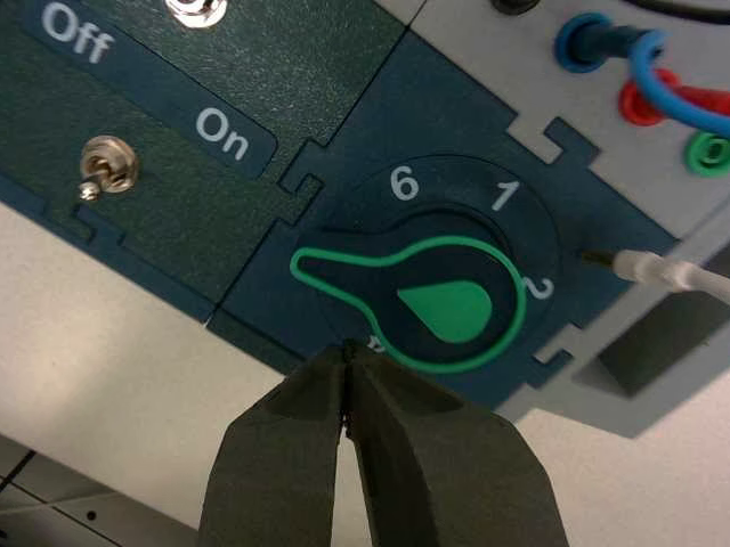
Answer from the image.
What's the toggle switch near (108, 166)'s width? I need it in m. Leave out the unit. Answer: 0.016
What distance separates the toggle switch near (108, 166) from the camera? I need it in m. Leave out the unit. Answer: 0.138
Camera-to-knob near (428, 303) range? I need it in m. Leave out the unit. Answer: 0.129
